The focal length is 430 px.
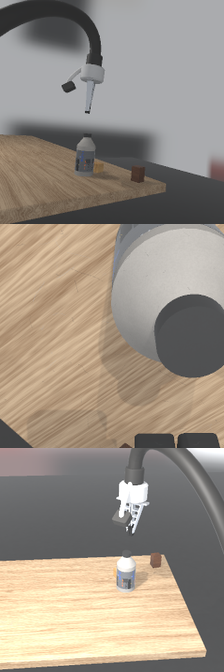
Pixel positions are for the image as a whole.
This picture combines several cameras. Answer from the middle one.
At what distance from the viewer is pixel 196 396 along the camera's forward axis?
0.34 meters

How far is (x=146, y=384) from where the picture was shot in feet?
1.11

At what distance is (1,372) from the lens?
336mm

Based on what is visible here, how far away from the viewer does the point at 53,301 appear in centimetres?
31.0

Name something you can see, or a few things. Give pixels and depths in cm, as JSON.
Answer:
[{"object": "bottle", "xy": [179, 286], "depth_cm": 17.3}]

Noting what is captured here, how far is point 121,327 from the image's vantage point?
0.20 m

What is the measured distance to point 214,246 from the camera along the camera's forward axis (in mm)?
184

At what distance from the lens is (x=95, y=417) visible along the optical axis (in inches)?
13.88

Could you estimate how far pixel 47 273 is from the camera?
30.2cm
